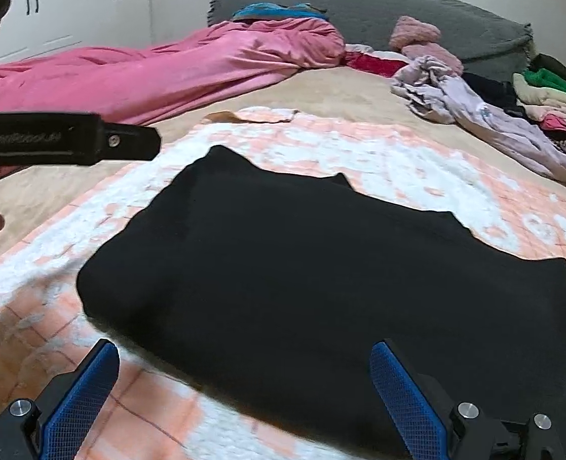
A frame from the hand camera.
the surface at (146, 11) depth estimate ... 211 cm.
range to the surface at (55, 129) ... 8 cm.
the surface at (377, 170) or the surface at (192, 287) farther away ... The surface at (377, 170).
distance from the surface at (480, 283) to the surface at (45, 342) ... 35 cm.
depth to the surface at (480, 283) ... 23 cm.
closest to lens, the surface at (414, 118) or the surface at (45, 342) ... The surface at (45, 342).
